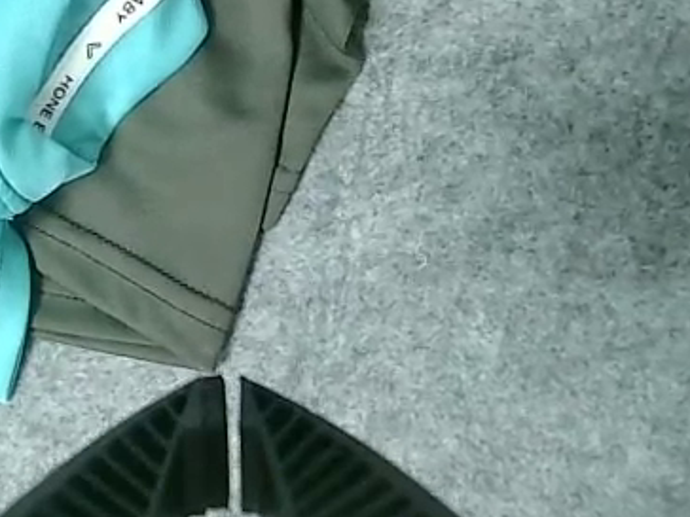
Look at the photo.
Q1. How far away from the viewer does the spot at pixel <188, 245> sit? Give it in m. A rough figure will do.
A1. Around 0.24 meters

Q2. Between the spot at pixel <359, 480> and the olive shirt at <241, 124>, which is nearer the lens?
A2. The spot at pixel <359, 480>

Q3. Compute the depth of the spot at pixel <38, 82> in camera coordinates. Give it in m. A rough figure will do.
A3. Around 0.21 meters

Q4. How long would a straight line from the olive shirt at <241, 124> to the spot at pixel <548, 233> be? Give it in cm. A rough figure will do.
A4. Around 9 centimeters

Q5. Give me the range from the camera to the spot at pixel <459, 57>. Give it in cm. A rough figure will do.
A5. Around 23 centimeters

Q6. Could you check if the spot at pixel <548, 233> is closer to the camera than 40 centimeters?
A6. Yes

